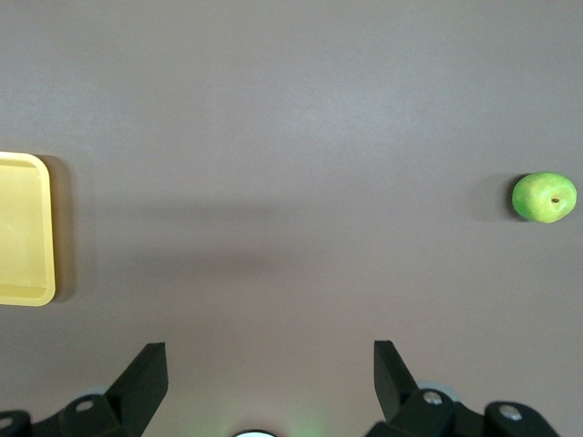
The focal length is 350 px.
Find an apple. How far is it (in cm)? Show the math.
Position in the image: (544, 196)
Edges: (544, 172), (544, 223)
Size in the image = 223 - 172 = 51 px
Actual size: about 7.9 cm
Distance = focal length * actual size / size in the image = 350 * 7.9 / 51 = 54.2 cm
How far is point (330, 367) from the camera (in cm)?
66.0
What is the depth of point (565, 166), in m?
0.589
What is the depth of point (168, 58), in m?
0.561
